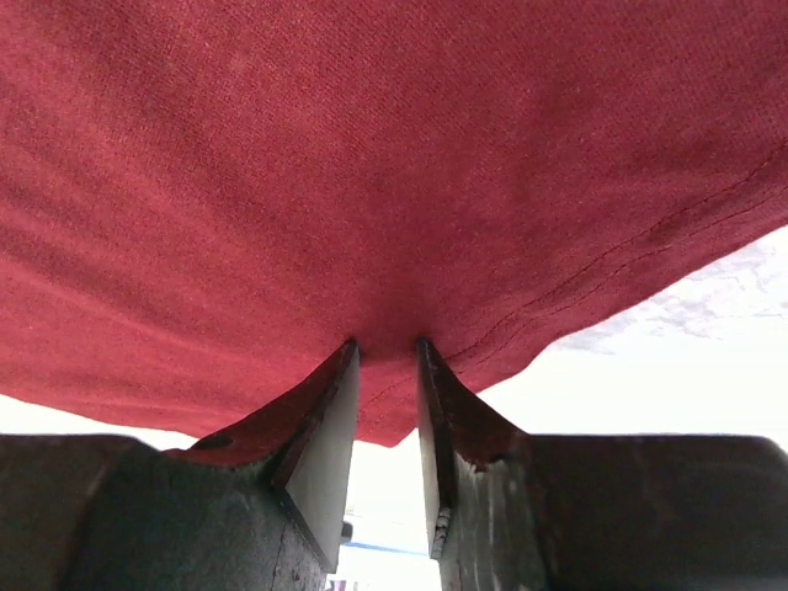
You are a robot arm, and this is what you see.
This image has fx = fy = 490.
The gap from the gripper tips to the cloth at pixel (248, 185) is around 70 mm.
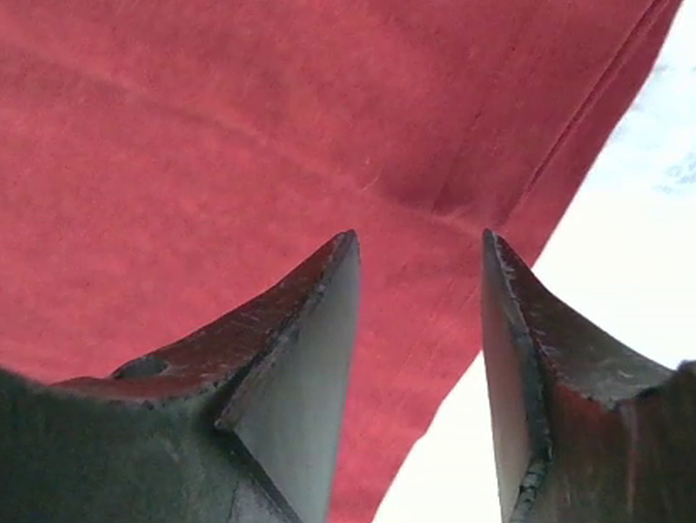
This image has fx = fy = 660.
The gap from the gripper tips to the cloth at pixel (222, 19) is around 68 mm.
